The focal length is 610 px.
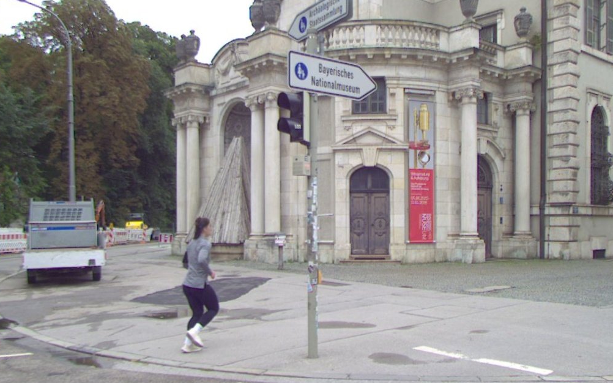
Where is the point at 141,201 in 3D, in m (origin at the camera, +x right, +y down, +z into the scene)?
(-18.50, 1.11, 68.01)

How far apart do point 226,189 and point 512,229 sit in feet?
38.0

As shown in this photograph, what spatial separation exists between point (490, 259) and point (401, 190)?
4.21 metres

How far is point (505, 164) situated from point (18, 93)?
38.1 meters

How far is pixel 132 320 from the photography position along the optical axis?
10072 mm

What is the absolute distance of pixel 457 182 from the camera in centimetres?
2211

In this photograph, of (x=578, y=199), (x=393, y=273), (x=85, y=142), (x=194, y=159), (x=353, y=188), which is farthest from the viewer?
(x=85, y=142)

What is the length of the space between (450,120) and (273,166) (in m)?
6.59

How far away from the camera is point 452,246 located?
853 inches

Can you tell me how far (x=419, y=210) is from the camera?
21314mm

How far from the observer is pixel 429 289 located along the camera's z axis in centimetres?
1421

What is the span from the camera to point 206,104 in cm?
2699

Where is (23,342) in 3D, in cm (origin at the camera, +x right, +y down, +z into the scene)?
(-399, 206, 846)

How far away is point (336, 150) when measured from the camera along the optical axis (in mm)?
21517

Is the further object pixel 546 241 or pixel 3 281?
pixel 546 241

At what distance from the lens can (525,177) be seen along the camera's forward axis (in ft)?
78.2

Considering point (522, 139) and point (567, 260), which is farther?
point (522, 139)

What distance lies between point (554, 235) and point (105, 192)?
47197 mm

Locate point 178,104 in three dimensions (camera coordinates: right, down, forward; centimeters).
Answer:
(-564, -366, 2725)

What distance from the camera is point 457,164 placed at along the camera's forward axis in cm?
2216

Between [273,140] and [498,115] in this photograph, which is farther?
[498,115]

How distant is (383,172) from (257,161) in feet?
15.4

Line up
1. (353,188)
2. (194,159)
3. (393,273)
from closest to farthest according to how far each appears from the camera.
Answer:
(393,273), (353,188), (194,159)
